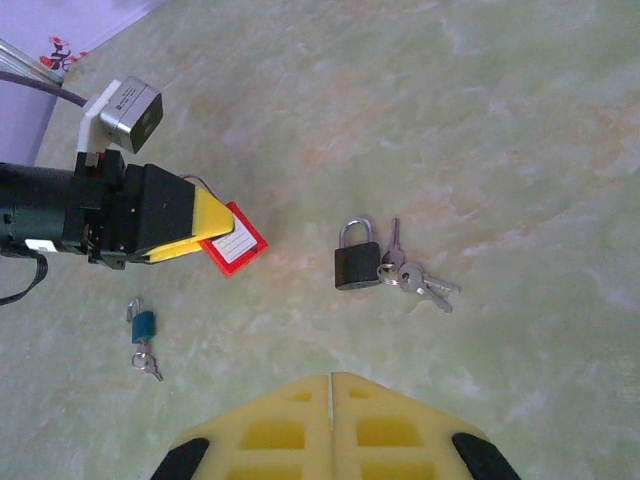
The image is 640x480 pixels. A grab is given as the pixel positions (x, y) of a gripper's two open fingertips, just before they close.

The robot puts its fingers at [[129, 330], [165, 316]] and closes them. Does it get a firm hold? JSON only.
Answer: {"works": true}

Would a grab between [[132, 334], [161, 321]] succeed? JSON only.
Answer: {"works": true}

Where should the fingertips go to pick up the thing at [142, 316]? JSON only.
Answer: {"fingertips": [[137, 353], [155, 303]]}

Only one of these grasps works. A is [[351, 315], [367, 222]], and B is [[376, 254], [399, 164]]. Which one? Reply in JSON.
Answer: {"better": "A", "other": "finger_hits_object"}

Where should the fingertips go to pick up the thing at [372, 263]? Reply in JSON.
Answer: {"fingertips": [[370, 231], [374, 301]]}

